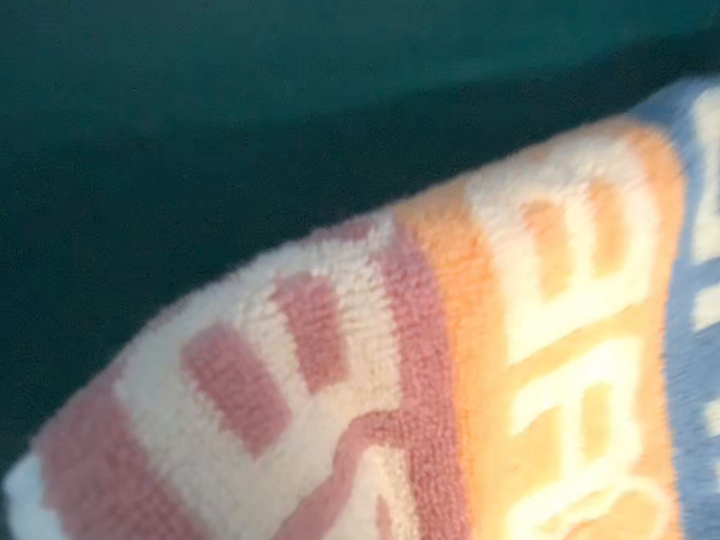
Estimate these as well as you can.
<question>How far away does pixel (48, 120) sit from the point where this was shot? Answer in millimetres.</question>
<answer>101 mm</answer>
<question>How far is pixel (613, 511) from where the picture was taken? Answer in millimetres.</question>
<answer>116 mm</answer>
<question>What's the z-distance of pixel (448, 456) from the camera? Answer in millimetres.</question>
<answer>97 mm</answer>
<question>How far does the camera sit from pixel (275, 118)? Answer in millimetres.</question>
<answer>112 mm</answer>
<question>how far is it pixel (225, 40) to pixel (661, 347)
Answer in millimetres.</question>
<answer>117 mm</answer>
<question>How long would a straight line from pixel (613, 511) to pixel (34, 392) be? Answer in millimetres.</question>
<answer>136 mm</answer>
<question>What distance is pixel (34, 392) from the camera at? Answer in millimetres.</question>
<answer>103 mm</answer>
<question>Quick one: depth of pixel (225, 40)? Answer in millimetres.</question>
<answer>109 mm</answer>
